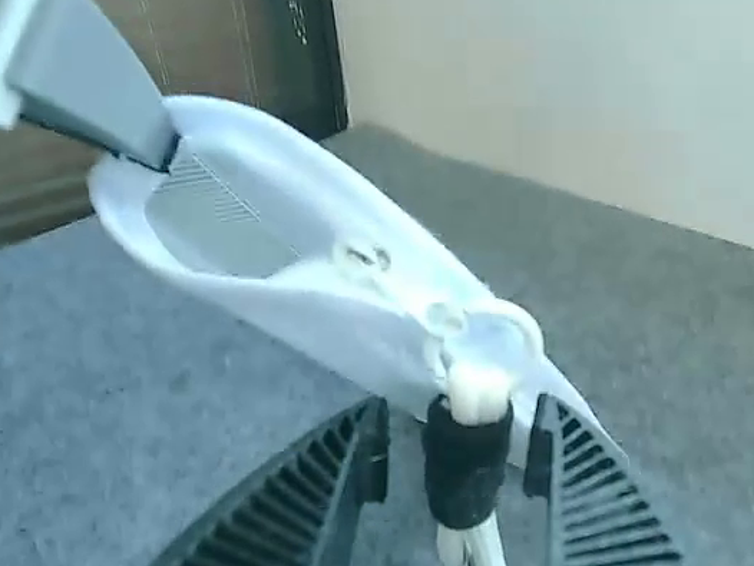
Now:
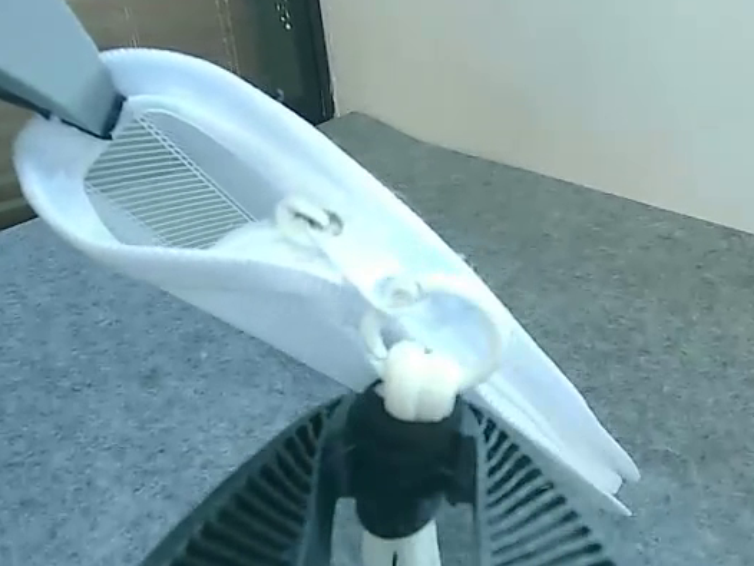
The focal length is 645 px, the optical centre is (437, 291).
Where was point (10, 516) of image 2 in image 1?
[53, 510]
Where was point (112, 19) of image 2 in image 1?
[140, 35]
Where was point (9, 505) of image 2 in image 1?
[52, 500]
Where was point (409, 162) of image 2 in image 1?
[421, 174]
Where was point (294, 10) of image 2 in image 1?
[310, 25]
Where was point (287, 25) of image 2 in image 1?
[303, 39]
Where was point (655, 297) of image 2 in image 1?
[657, 309]
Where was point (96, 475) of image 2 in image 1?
[133, 473]
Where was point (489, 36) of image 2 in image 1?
[500, 54]
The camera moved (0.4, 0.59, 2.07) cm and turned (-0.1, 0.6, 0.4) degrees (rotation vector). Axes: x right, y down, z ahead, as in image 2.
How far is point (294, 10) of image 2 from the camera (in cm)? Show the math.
Same point in image 1: (310, 25)
Lens distortion: small
Without the rotation = (310, 25) rotated by (0.1, -0.6, -0.4) degrees = (301, 24)
Parallax in y = 24 - 10 = 14 px
Pixels from centre = 24 - 291 = -267 px
Depth = (focal length * move down - pixels from centre * move ahead) / parallax = (645 * 0.59 - (-267) * 2.07) / 14 = (380.55 - (-552.69)) / 14 = 933.24 / 14 = 66.7 cm
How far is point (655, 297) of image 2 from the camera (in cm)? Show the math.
Same point in image 1: (657, 309)
Lens distortion: small
Without the rotation = (657, 309) rotated by (0.1, -0.6, -0.4) degrees = (650, 306)
Parallax in y = 306 - 297 = 9 px, too small to triangulate
Depth by eye ≈ 39.1 cm
